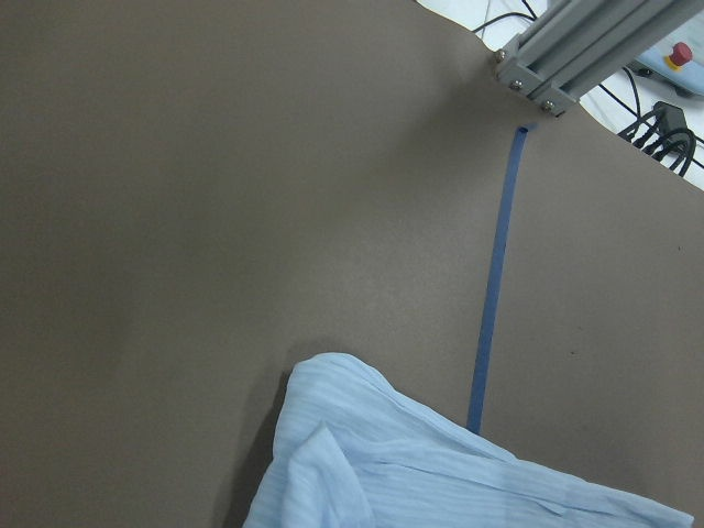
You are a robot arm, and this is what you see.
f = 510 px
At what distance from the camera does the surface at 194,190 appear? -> Roughly 27.6cm.
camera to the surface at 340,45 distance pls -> Roughly 34.9cm from the viewpoint.
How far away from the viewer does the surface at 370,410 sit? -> Close to 27.4cm.
